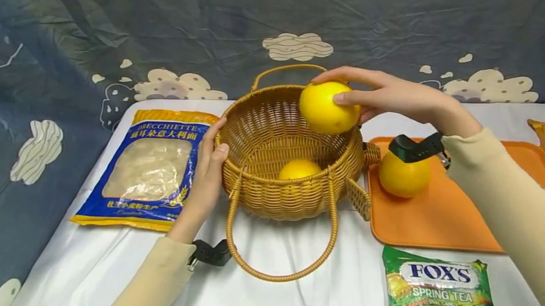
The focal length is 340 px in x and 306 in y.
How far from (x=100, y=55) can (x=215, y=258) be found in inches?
17.82

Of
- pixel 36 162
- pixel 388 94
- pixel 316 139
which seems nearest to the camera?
pixel 388 94

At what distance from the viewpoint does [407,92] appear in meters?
0.348

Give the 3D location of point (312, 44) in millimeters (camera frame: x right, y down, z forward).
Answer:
(72, -216, 581)

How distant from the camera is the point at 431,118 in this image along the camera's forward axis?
34.9 cm

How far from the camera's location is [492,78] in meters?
0.589

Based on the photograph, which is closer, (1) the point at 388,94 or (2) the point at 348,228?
(1) the point at 388,94

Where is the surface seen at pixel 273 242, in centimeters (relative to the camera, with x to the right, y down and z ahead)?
(0.3, 14.7, 52.2)

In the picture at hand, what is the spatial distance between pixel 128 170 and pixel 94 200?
0.068 meters

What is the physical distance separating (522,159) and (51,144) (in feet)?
2.394

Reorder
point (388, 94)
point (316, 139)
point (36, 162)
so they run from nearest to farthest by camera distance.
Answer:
1. point (388, 94)
2. point (36, 162)
3. point (316, 139)

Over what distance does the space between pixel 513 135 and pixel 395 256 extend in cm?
33.6

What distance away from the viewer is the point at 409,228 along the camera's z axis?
0.506 metres

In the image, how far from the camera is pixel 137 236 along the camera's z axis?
1.801ft

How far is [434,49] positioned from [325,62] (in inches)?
7.44

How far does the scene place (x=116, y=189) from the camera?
56.2 cm

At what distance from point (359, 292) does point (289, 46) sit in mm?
442

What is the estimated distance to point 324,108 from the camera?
0.397m

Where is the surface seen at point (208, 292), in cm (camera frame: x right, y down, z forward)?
(-8.5, 20.8, 49.1)

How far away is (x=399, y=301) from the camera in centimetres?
43.3

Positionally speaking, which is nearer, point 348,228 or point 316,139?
point 348,228

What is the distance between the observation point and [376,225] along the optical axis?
1.680 feet
